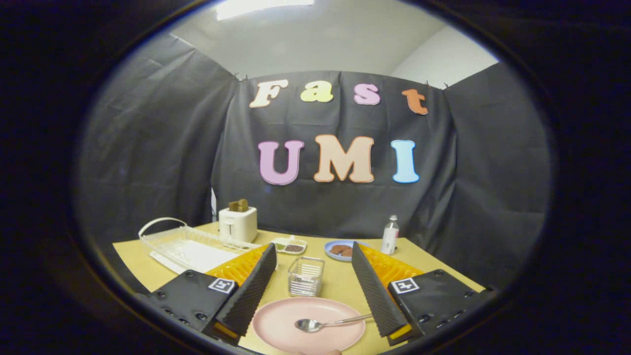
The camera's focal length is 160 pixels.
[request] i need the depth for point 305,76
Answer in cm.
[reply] Approx. 100.4 centimetres.
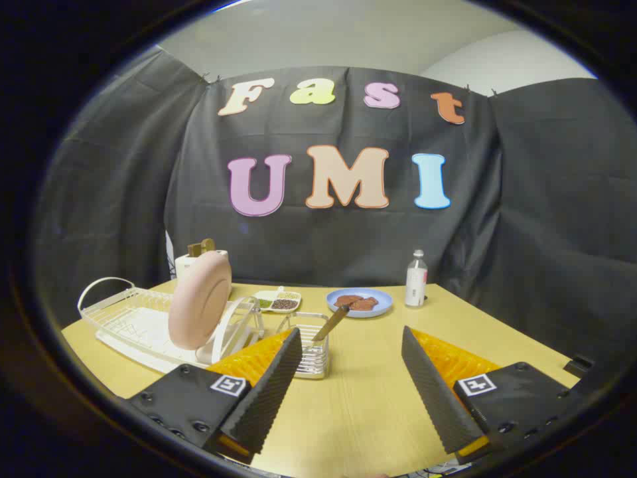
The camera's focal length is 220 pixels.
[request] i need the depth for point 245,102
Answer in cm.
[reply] Approx. 90.1 centimetres.
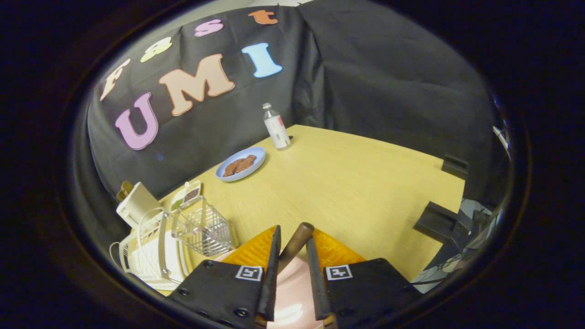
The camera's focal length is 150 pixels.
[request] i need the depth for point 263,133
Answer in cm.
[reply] Approx. 82.5 centimetres.
